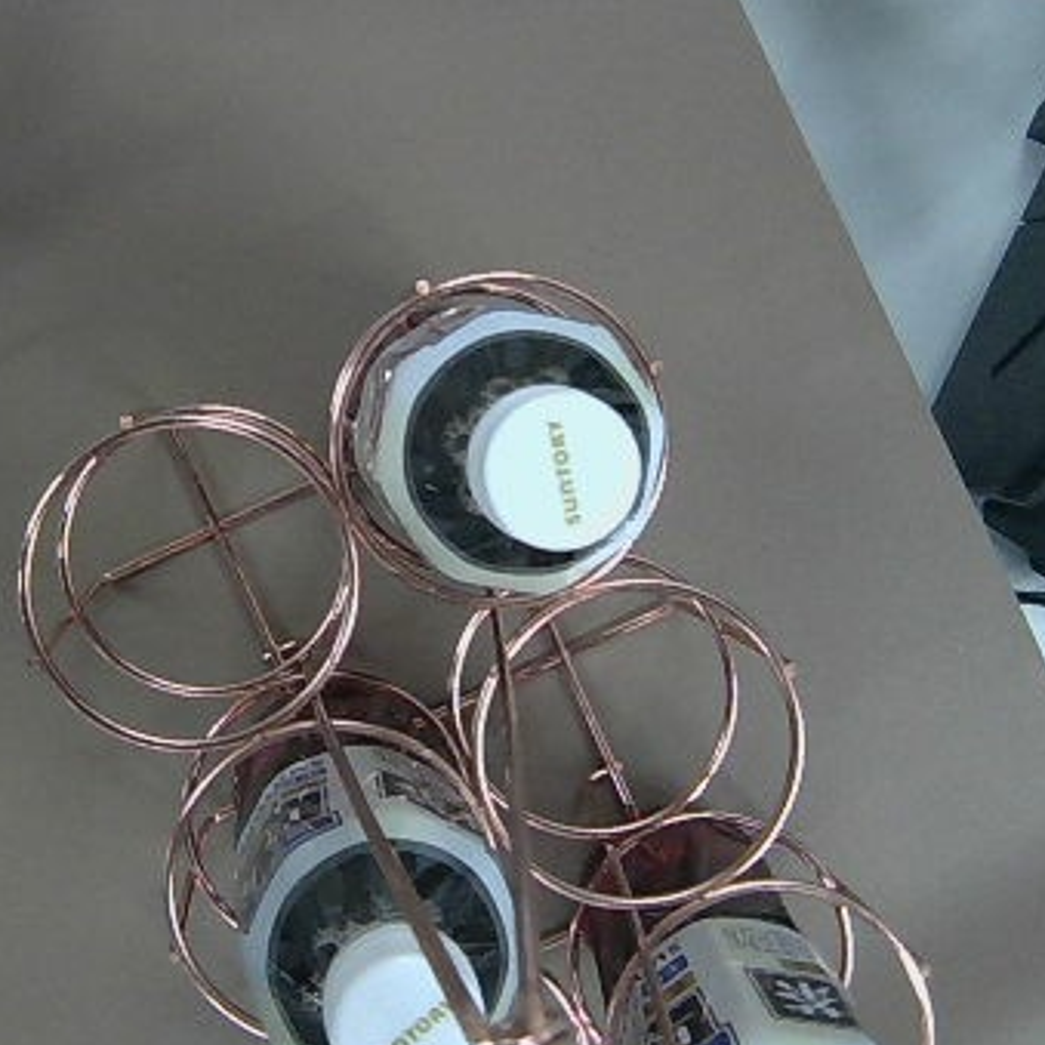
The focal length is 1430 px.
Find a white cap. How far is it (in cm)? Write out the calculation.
Pixel: (556, 457)
Edges: (470, 468), (639, 468)
Size in the image = 639 - 470 = 169 px
Real size ≈ 3.7 cm
Depth = focal length * real size / size in the image = 1430 * 3.7 / 169 = 31.3 cm
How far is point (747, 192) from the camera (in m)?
0.481
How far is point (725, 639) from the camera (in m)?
0.486
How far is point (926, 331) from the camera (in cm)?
57.9
